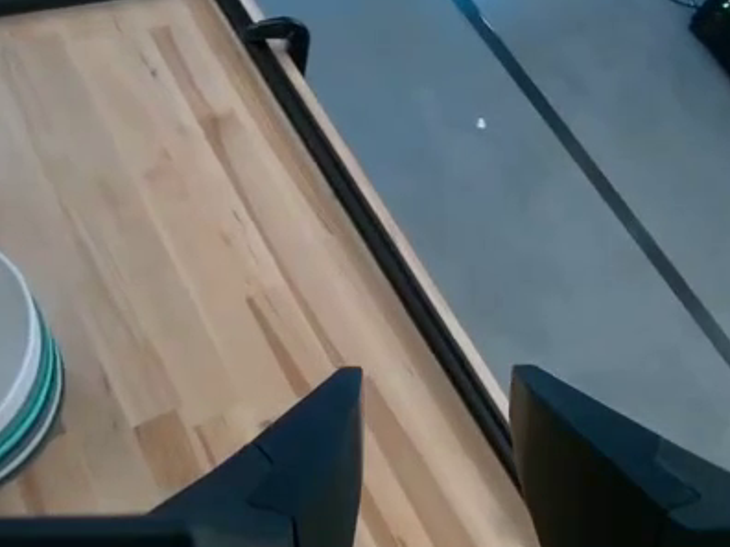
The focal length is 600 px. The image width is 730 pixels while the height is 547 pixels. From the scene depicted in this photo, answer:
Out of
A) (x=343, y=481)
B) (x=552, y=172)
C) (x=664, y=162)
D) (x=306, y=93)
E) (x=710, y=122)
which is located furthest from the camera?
(x=710, y=122)

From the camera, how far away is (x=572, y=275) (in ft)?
5.922

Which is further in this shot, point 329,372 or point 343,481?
point 329,372

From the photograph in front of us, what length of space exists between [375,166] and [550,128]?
27.84 inches

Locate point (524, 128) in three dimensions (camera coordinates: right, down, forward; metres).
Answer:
(0.553, -0.503, 2.078)

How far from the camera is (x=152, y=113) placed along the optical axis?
65.3 cm

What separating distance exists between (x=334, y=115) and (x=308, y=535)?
1.907 meters

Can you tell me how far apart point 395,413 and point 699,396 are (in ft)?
4.899

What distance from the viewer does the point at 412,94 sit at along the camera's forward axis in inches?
79.64

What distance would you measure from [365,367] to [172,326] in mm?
182

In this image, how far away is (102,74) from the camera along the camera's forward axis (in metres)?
0.661

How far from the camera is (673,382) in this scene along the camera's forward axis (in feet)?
5.583

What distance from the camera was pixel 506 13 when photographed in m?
2.366

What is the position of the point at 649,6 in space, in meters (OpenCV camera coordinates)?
(1.267, -1.188, 2.647)

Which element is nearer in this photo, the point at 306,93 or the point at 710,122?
the point at 306,93

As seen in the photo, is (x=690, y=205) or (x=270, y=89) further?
(x=690, y=205)

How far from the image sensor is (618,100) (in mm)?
2277

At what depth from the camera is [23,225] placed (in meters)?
0.560

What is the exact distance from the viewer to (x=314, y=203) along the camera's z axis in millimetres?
650

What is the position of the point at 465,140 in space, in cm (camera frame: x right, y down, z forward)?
(33.2, -43.4, 198.0)

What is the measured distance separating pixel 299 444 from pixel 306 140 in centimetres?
63.2

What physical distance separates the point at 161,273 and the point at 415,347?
0.254 m

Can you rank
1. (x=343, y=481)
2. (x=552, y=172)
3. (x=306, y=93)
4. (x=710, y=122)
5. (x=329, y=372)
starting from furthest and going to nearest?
(x=710, y=122)
(x=552, y=172)
(x=306, y=93)
(x=329, y=372)
(x=343, y=481)
